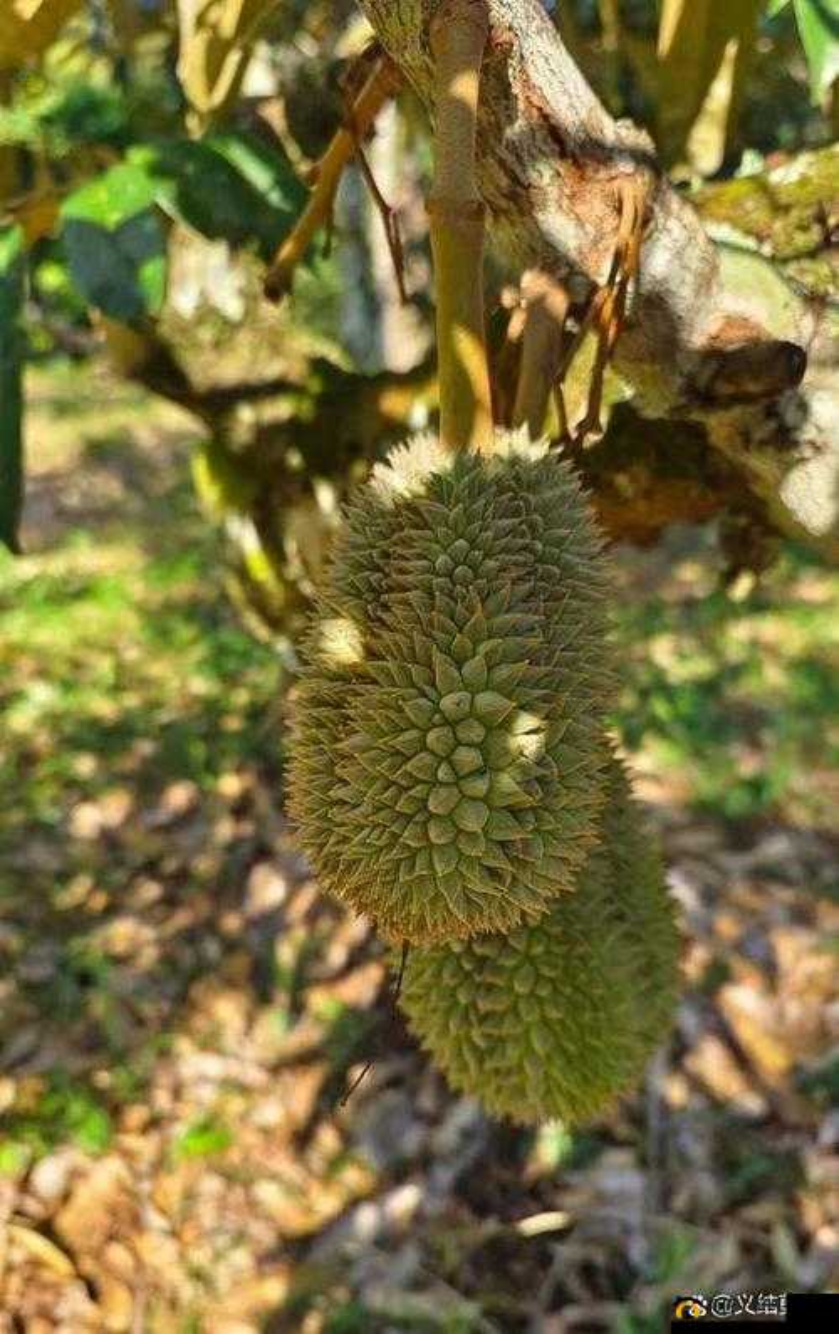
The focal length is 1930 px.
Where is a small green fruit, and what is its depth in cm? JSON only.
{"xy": [559, 987], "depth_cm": 78.6}
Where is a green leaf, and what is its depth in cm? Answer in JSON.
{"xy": [225, 187], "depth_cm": 84.3}
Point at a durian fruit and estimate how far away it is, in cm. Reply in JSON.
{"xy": [455, 695], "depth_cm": 66.2}
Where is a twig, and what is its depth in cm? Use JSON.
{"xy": [331, 175], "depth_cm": 74.1}
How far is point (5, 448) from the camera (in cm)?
84.4
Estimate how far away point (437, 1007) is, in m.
0.78
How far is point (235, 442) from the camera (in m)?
1.09
